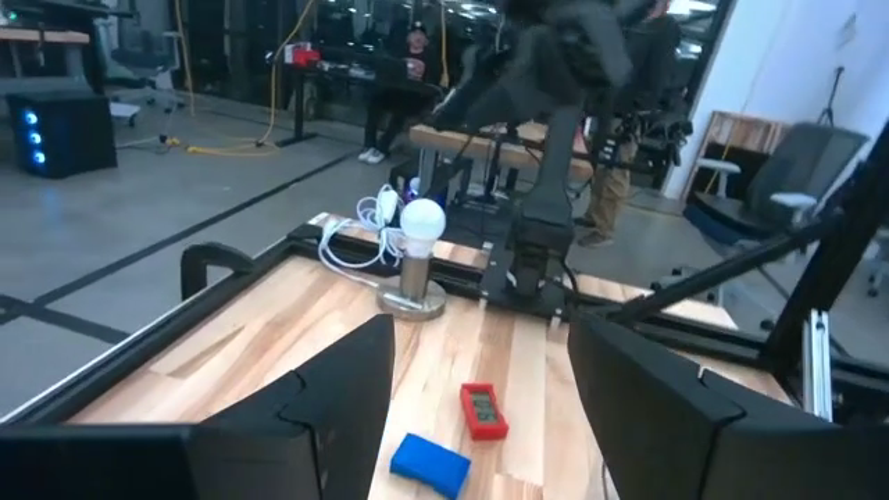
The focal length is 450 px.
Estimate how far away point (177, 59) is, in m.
4.541
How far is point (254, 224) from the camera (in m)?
2.898
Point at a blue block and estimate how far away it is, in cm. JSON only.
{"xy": [424, 463], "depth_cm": 38.1}
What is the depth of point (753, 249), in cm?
59.0
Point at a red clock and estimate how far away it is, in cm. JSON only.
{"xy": [489, 428], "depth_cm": 43.4}
